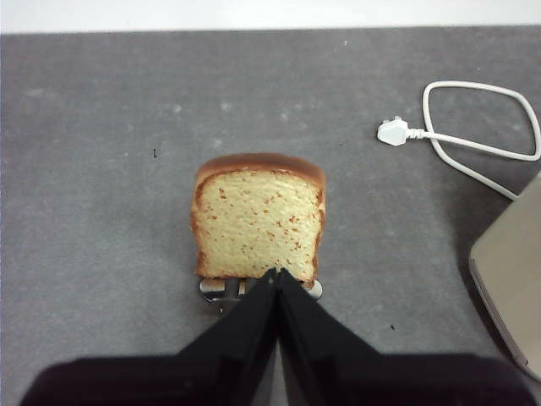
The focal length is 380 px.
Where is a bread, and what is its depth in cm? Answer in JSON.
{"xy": [258, 203], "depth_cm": 29.5}
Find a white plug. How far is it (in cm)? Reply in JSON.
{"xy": [393, 131], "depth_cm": 49.7}
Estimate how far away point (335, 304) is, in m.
0.364
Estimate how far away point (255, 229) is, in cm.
31.7
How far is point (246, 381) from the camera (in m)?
0.077
